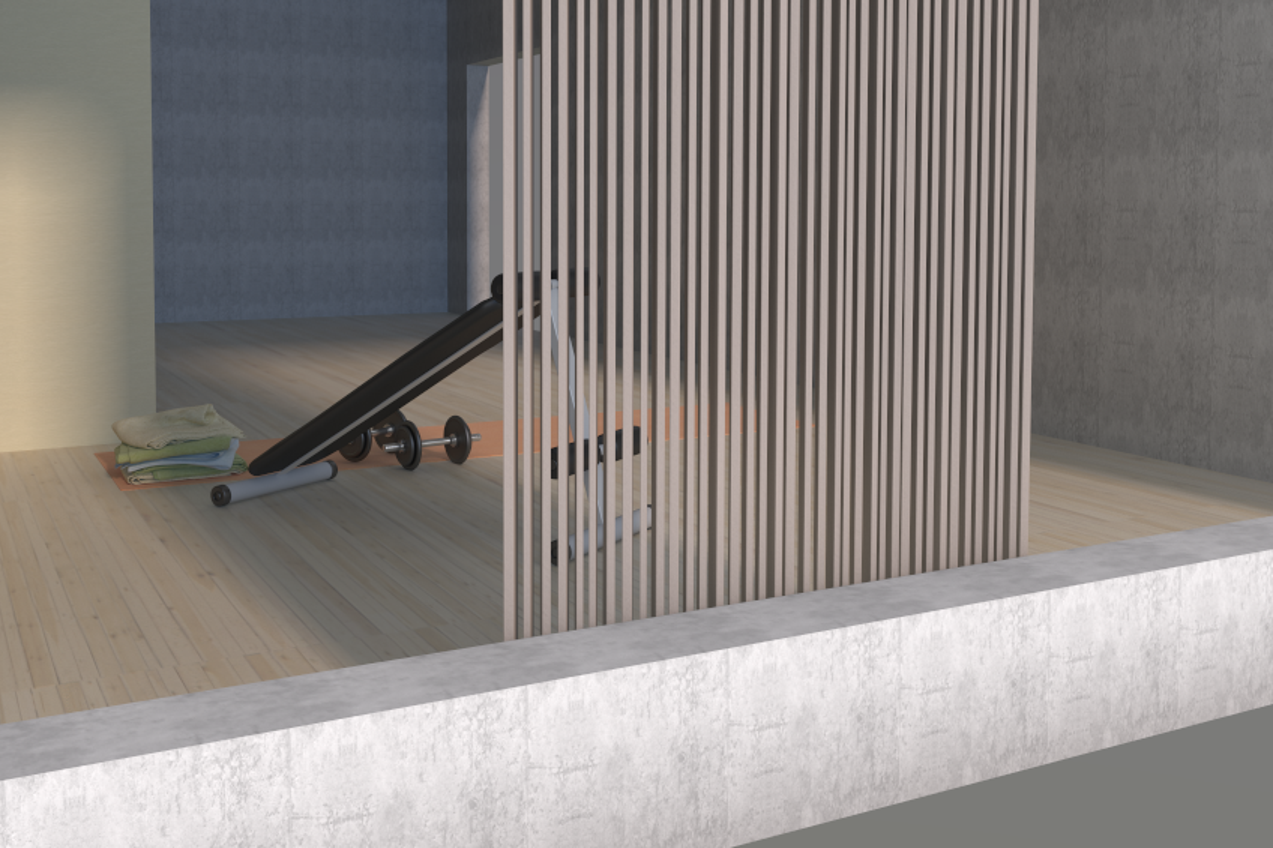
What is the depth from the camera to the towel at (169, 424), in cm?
459.0
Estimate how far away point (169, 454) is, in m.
4.549
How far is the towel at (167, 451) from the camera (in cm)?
456.7
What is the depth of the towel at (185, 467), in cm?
461.3
